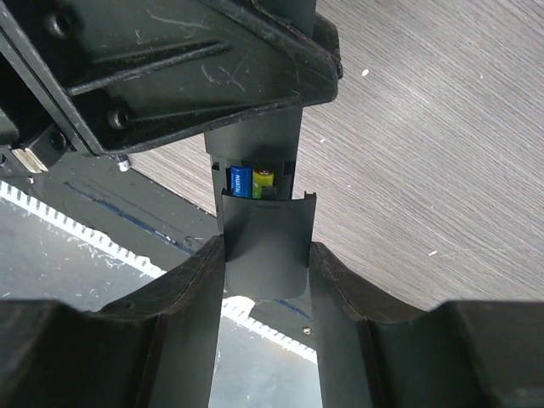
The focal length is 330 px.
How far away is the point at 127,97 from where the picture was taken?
110 millimetres

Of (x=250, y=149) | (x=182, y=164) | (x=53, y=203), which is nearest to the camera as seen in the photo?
(x=250, y=149)

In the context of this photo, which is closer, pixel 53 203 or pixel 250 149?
pixel 250 149

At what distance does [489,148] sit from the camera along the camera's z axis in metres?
0.261

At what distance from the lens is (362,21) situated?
0.750ft

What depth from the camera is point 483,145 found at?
26.1cm

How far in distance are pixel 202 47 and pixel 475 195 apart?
27.3 centimetres

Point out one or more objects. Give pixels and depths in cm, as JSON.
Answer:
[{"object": "remote", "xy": [256, 144], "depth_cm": 13.0}, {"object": "blue battery", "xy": [239, 180], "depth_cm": 14.3}, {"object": "dark grey battery cover", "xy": [264, 242], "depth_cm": 14.0}, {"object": "green battery", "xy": [264, 182], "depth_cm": 14.4}]

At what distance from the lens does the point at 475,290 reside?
0.339 metres

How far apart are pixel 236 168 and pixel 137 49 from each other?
58 millimetres

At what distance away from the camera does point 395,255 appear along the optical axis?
331 millimetres

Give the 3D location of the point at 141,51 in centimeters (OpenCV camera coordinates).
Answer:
(-3.9, -4.6, 9.9)

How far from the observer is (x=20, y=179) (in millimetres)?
348

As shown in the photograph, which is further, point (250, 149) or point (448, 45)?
point (448, 45)

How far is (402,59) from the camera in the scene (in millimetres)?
237

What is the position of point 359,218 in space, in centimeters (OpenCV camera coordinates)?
(8.1, 1.4, 31.5)

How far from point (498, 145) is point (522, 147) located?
0.69 inches

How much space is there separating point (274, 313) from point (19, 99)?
35.2cm
